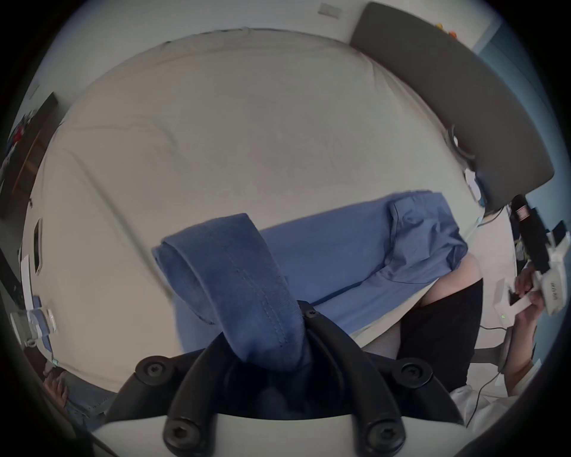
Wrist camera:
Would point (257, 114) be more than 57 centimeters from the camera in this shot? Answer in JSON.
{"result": false}

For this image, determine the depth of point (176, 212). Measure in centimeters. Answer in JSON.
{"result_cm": 19.4}

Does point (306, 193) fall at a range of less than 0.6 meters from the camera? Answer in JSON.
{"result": true}

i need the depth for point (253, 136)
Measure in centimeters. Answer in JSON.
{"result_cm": 24.9}

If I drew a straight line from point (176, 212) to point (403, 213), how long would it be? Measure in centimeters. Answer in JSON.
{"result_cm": 36.5}

